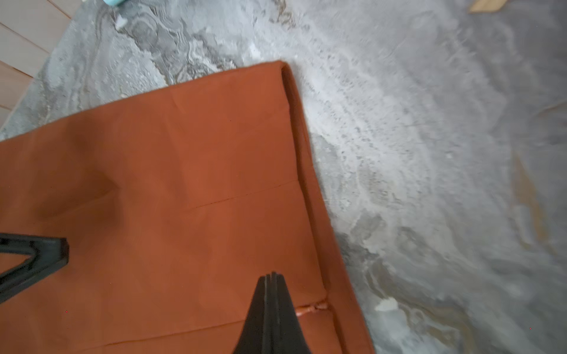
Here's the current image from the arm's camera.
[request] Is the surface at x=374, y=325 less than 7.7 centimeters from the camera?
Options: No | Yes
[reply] No
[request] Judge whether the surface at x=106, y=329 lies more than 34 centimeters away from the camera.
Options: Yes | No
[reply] No
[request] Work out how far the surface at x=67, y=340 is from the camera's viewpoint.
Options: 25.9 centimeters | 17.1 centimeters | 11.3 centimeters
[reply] 17.1 centimeters
